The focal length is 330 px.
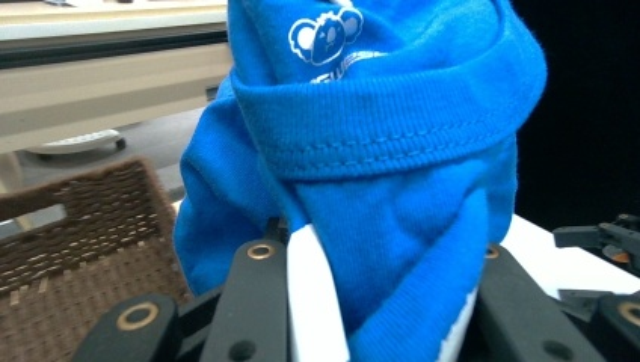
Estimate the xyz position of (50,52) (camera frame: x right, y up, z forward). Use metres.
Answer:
(-0.863, 0.414, 1.040)

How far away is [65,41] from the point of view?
104.4 centimetres

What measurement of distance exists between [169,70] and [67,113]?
15.57 inches

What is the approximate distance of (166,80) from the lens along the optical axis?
52.14 inches

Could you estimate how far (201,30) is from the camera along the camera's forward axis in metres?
1.264

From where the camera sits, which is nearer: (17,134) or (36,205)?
(36,205)

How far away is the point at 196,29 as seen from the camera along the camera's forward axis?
49.30 inches

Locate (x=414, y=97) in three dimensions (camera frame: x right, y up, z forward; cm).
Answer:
(1.9, 1.7, 6.7)

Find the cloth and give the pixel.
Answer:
(378, 151)

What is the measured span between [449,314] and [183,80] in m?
1.503

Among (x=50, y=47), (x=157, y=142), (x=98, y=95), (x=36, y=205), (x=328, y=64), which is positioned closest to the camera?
(x=328, y=64)

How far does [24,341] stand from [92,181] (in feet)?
0.539

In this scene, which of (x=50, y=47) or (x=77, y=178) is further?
(x=50, y=47)

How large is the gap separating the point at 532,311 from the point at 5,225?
44.4 centimetres

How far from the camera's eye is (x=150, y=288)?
36.8 centimetres

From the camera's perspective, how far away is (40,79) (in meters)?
1.068

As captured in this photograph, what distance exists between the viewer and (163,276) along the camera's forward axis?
0.382 meters

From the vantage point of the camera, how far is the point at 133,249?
0.413m
